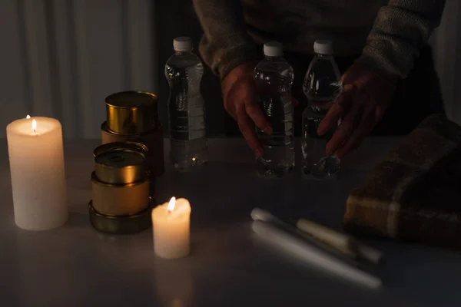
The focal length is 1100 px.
How wide does the hand have to open to take the white pillar candle seen at (37, 173)?
a) 0.13 m
b) 0.23 m
c) 0.07 m
-> c
what length is the clear water bottle seen at (318, 108)
a) 0.32 m
b) 0.14 m
c) 0.21 m
-> c
Tell me the actual length of the gold metal can seen at (121, 221).
a) 0.03 m
b) 0.05 m
c) 0.08 m
-> c
I'd like the real length of the white pillar candle seen at (37, 173), please.
a) 0.15 m
b) 0.03 m
c) 0.09 m
d) 0.05 m
-> a
What depth would a depth sensor at the camera report for the clear water bottle seen at (318, 108)?
a) 1.70 m
b) 3.50 m
-> a
